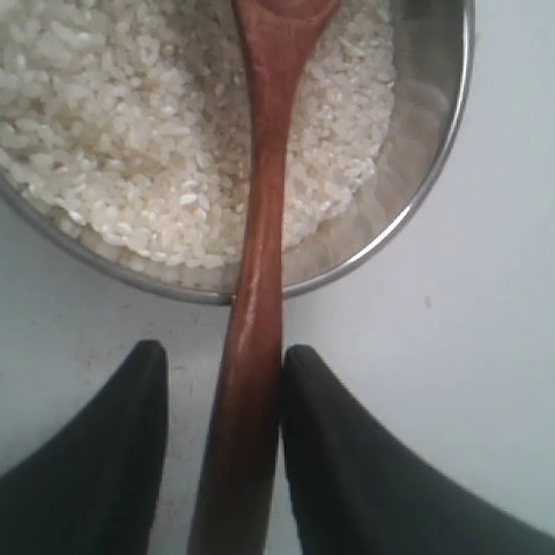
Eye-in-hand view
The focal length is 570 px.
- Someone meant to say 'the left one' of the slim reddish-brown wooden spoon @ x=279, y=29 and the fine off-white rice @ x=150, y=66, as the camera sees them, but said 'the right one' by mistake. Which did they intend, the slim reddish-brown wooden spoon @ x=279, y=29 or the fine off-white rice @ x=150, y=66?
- the fine off-white rice
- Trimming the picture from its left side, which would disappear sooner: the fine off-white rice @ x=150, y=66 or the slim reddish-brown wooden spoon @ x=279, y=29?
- the fine off-white rice
